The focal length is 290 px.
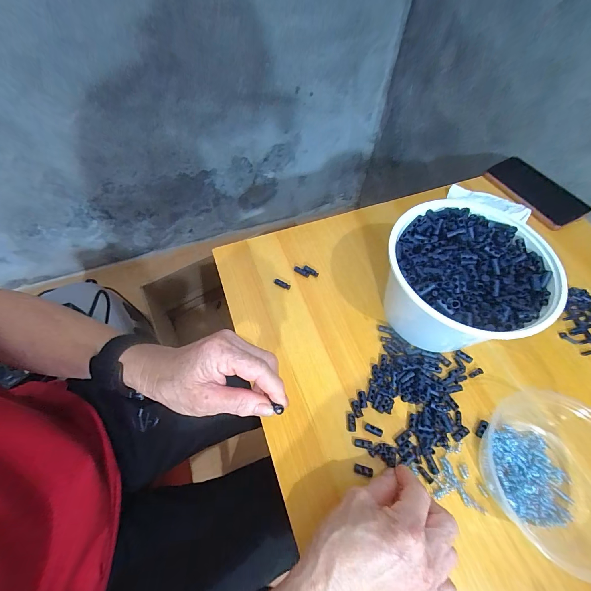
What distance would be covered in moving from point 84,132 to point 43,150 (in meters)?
0.104

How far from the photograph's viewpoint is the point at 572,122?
45.2cm

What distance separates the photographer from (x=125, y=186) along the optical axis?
0.831 m

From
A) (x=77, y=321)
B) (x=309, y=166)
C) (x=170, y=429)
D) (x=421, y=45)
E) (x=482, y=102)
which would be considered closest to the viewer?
(x=77, y=321)

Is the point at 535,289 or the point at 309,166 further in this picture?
the point at 309,166

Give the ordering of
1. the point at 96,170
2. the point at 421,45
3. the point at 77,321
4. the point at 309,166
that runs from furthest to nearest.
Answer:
1. the point at 309,166
2. the point at 96,170
3. the point at 421,45
4. the point at 77,321

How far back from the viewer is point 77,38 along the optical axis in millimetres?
579

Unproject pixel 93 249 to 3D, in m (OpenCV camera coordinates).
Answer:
(-0.674, -0.154, 0.960)

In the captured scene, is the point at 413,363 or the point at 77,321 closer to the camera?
the point at 77,321

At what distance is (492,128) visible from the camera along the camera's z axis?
595 mm

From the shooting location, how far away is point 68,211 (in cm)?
83.0

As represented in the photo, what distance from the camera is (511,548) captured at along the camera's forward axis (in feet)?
0.867

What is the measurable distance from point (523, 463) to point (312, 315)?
0.270 m

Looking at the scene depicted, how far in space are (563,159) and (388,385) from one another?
50.9cm

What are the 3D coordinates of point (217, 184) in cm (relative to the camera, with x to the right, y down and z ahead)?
(-24.9, -35.8, 92.6)

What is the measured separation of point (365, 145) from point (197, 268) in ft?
2.248

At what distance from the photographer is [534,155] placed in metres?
0.510

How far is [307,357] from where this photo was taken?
35.9 cm

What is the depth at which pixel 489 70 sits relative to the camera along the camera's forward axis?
22.69 inches

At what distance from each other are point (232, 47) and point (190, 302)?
665 millimetres

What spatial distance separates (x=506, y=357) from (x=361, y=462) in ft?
0.714

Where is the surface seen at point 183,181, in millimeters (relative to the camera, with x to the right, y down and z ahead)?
(-343, -349, 878)

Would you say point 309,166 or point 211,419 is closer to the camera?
point 211,419
